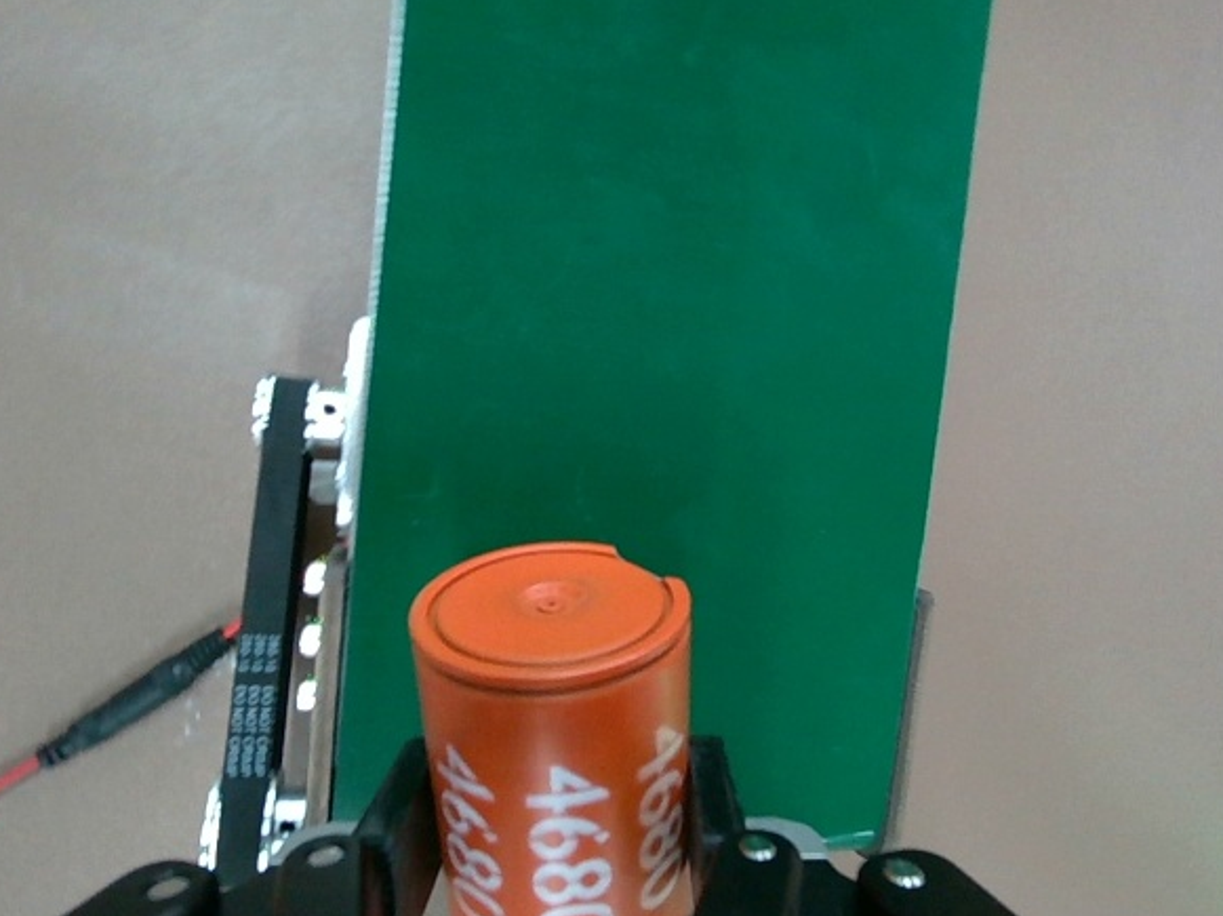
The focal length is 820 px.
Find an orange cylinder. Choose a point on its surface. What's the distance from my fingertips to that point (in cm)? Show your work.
Where the fingertips would meet: at (566, 781), depth ≈ 16.4 cm
Orange cylinder: at (552, 647), depth ≈ 12.3 cm
Ahead = object depth − fingertip depth = 12.3 − 16.4 = -4.1 cm
Right of the fingertips ≈ 0.1 cm
Down from the fingertips ≈ -3.6 cm
Distance = √(ahead² + right² + down²) = √((-4.1)² + 0.1² + (-3.6)²) = 5.5 cm
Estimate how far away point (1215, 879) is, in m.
0.356
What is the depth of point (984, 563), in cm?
31.1
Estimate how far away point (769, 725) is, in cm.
21.6
